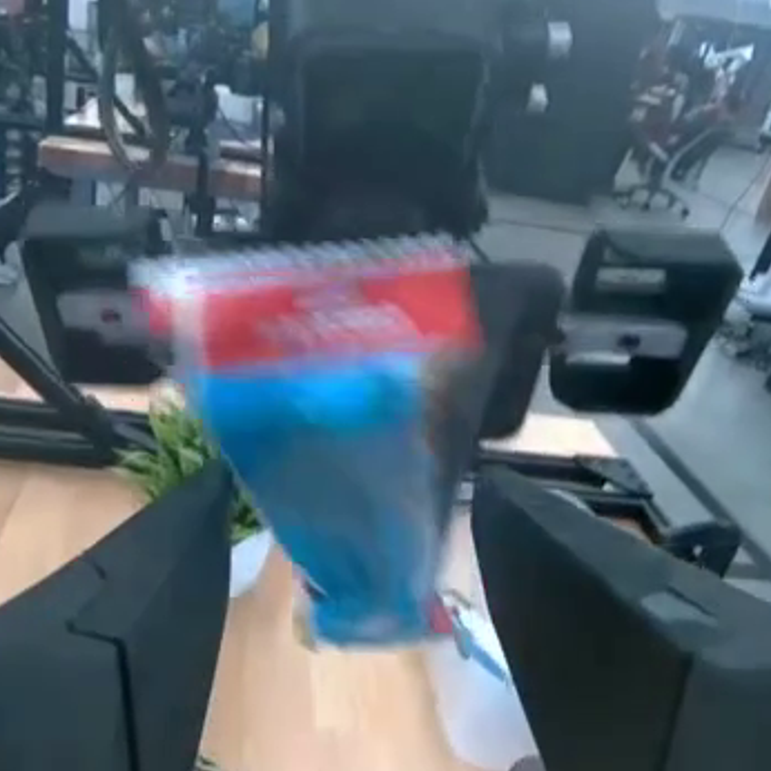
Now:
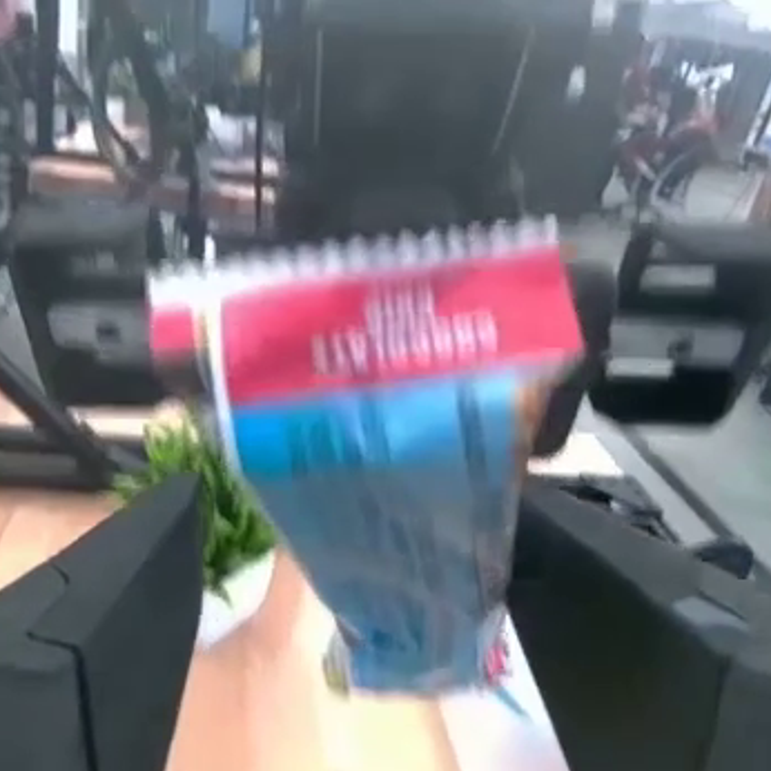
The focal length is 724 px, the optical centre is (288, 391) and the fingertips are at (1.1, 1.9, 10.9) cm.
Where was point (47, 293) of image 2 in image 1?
[57, 281]
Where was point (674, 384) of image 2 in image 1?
[632, 374]
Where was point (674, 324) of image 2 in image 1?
[623, 321]
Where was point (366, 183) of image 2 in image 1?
[346, 190]
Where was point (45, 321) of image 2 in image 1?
[55, 307]
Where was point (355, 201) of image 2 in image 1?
[335, 205]
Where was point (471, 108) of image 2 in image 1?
[438, 125]
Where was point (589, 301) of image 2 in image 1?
[536, 301]
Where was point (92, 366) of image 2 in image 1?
[97, 347]
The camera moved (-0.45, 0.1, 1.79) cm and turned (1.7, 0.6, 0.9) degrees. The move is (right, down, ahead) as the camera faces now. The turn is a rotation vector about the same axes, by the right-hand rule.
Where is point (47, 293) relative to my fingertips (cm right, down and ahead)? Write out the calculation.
Same point in image 1: (57, 281)
Lens distortion: small
Corrected for the turn = (57, 281) rotated by (-1.7, -0.6, -0.9) degrees = (48, 306)
Parallax in y = 306 - 293 = 13 px
Pixels from centre = 306 - 391 = -85 px
Depth = (focal length * move down - pixels from centre * move ahead) / parallax = (724 * 0.1 - (-85) * 1.79) / 13 = (72.4 - (-152.15)) / 13 = 224.55 / 13 = 17.3 cm
Right of the camera = (x - centre x) * depth / focal length = (47 - 288) * 17.3 / 724 = -5.8 cm
Down from the camera = (y - centre y) * depth / focal length = (293 - 391) * 17.3 / 724 = -2.3 cm
From the fingertips = (right, down, depth) - fingertips = (-5.8, -2.3, 17.3) - (1.1, 1.9, 10.9) = (-6.9, -4.2, 6.4) cm
Between the fingers? no
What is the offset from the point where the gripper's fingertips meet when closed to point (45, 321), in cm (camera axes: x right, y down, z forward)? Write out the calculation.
Same point in image 1: (55, 307)
Lens distortion: small, but the shift is too small to rely on once the turn is undone
Estimated depth: about 18.0 cm
Right of the camera = (x - centre x) * depth / focal length = (45 - 288) * 18.0 / 724 = -6.0 cm
Down from the camera = (y - centre y) * depth / focal length = (321 - 391) * 18.0 / 724 = -1.7 cm
From the fingertips = (right, down, depth) - fingertips = (-6.0, -1.7, 18.0) - (1.1, 1.9, 10.9) = (-7.1, -3.6, 7.1) cm
Between the fingers? no
